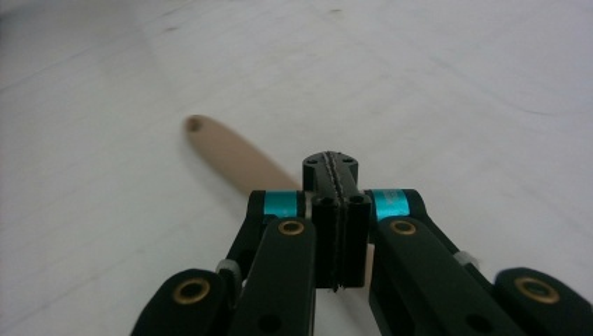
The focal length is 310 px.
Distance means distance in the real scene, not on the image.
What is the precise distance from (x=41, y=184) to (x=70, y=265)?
0.065 meters

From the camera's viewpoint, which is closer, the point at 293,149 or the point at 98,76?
the point at 293,149

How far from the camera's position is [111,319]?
0.427 feet

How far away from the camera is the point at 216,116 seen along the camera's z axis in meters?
0.187

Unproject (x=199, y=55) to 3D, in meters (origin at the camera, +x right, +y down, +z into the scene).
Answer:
(-0.072, -0.083, 0.225)

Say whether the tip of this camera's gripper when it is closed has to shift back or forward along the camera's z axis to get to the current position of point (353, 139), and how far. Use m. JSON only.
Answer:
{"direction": "forward", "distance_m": 0.050}

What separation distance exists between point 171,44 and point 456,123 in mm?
213

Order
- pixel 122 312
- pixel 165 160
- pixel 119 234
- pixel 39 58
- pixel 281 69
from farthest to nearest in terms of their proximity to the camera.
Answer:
pixel 39 58, pixel 281 69, pixel 165 160, pixel 119 234, pixel 122 312

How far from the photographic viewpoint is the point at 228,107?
190mm

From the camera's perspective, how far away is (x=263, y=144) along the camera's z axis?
0.556ft

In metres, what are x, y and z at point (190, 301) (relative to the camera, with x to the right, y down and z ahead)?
(-0.017, 0.022, 0.049)

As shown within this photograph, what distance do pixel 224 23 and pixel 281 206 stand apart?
21.8 centimetres

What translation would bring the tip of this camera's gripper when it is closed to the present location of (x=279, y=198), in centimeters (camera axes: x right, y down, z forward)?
(-1.3, 0.1, -3.7)

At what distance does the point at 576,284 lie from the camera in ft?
0.368

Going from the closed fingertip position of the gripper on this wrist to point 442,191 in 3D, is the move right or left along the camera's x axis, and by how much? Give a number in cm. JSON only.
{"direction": "right", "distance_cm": 5.8}

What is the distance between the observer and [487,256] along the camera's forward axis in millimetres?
122

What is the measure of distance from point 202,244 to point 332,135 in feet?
0.284

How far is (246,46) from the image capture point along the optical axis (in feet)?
0.725

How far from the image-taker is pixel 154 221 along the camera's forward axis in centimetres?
15.3

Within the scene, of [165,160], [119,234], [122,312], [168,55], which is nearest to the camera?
[122,312]

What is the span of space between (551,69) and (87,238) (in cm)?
26.5

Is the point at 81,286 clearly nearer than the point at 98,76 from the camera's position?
Yes

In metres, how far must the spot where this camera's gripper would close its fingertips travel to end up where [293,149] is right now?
0.056

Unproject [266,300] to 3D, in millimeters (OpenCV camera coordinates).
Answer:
(-5, 21, 47)

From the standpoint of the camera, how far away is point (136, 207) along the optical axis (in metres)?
0.160

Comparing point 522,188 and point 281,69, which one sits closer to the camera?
point 522,188

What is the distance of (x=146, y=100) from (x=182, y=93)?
0.085 ft
